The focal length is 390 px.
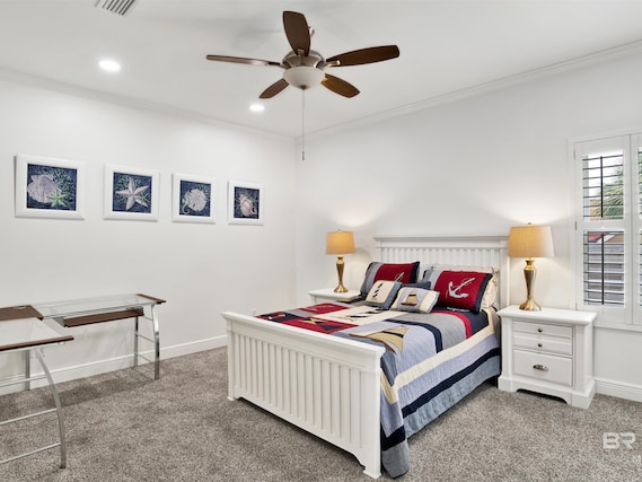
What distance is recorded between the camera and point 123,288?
3.83 metres

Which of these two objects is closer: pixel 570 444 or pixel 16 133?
pixel 570 444

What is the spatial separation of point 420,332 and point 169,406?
194 cm

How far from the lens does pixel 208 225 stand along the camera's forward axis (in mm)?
4479

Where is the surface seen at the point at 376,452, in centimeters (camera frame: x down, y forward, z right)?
(111, 203, 29)

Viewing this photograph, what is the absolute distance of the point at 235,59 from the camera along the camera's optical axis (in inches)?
93.5

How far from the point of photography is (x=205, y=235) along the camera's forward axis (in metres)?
4.46

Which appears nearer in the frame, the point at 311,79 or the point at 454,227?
the point at 311,79

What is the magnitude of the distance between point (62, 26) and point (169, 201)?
6.18 ft

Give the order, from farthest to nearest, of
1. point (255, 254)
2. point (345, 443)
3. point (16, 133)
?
point (255, 254) > point (16, 133) > point (345, 443)

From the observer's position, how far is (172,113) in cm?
418

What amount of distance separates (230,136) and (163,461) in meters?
3.58

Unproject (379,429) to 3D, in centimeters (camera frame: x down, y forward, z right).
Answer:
(100, 205, 31)

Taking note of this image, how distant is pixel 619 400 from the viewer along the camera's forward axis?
9.66 feet

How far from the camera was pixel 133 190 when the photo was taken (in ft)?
12.8

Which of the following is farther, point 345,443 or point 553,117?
point 553,117

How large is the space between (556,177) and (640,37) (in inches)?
43.1

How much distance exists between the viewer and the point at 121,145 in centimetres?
383

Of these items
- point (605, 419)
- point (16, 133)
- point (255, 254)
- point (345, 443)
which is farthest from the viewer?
point (255, 254)

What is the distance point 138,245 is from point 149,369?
4.06ft

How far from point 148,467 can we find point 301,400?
0.93 metres

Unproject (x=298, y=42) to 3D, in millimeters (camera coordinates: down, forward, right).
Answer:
(-1136, 2208, -129)

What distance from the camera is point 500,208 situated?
362cm
